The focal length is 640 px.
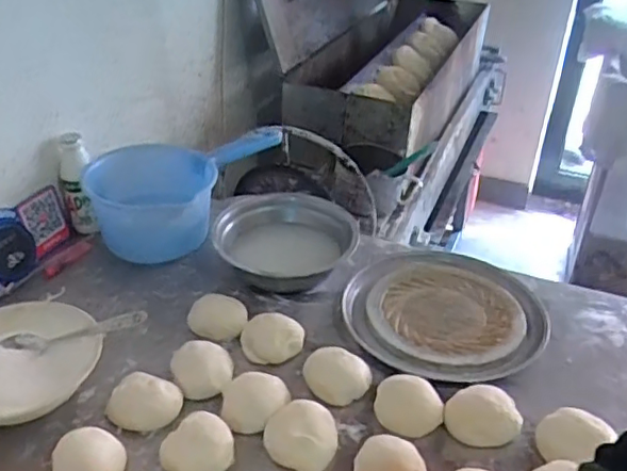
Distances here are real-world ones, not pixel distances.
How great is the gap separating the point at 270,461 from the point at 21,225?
1.536 ft

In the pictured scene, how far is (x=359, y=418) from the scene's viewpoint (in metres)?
0.67

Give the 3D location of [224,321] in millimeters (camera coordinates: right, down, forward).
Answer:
(-107, 102, 758)

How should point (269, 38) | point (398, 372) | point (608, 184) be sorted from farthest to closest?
point (608, 184), point (269, 38), point (398, 372)

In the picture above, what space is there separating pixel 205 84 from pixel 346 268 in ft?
1.54

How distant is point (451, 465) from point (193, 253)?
436 mm

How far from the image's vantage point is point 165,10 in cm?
98.6

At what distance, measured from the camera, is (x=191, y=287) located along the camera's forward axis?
844mm

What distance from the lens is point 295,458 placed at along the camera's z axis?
606 millimetres

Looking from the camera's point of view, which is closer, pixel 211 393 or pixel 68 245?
pixel 211 393

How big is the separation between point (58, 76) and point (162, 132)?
26.1cm

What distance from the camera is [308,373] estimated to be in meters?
0.71

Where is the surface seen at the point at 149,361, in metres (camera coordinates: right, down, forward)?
(-0.189, 0.146, 0.730)

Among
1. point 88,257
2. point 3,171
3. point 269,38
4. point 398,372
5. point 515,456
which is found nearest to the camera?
point 515,456

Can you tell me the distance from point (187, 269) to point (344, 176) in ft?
1.41

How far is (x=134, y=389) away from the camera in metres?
0.65

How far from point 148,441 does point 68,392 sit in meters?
0.09

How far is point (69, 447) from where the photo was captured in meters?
0.58

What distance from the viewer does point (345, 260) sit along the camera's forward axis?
2.921 ft

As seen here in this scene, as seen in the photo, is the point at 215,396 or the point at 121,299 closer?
the point at 215,396

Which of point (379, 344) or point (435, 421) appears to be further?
point (379, 344)

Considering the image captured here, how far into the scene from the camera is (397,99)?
4.842 feet

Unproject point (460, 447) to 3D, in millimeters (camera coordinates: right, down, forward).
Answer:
(147, 212, 648)
